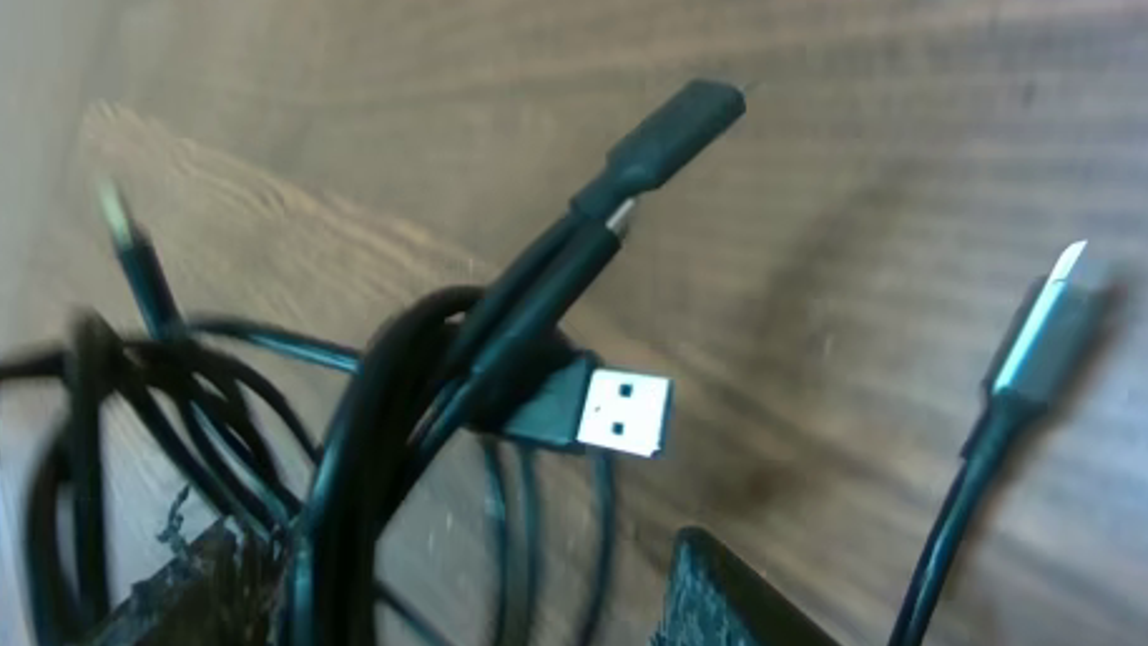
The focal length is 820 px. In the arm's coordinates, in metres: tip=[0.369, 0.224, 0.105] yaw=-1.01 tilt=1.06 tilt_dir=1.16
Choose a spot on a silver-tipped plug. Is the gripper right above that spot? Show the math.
Silver-tipped plug: pixel (1043, 320)
Spot straight below the gripper: (873, 575)
Gap right in the image ≈ 0.043 m
Gap up in the image ≈ 0.045 m
Image right, in the arm's axes = (cos(yaw), sin(yaw)) = (cos(-1.01), sin(-1.01)) = (0.532, -0.847)
Image up, in the arm's axes = (-sin(yaw), cos(yaw)) = (0.847, 0.532)
Move = gap right × image right + gap up × image up = 0.043 × (0.532, -0.847) + 0.045 × (0.847, 0.532) = (0.061, -0.012) m
Goal = tip + move = (0.369, 0.224) + (0.061, -0.012) = (0.430, 0.212) m
Distance to move = √(0.061² + (-0.012)²) = 0.062 m
Lined up (within 0.02 m)? 0.062 ≥ 0.02, so no
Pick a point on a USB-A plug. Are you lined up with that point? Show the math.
USB-A plug: pixel (616, 413)
Spot straight below the gripper: (873, 575)
Gap right in the image ≈ -0.005 m
Gap up in the image ≈ 0.024 m
Image right, in the arm's axes = (cos(yaw), sin(yaw)) = (cos(-1.01), sin(-1.01)) = (0.532, -0.847)
Image up, in the arm's axes = (-sin(yaw), cos(yaw)) = (0.847, 0.532)
Move = gap right × image right + gap up × image up = -0.005 × (0.532, -0.847) + 0.024 × (0.847, 0.532) = (0.018, 0.017) m
Goal = tip + move = (0.369, 0.224) + (0.018, 0.017) = (0.387, 0.241) m
Distance to move = √(0.018² + 0.017²) = 0.025 m
Lined up (within 0.02 m)? 0.025 ≥ 0.02, so no
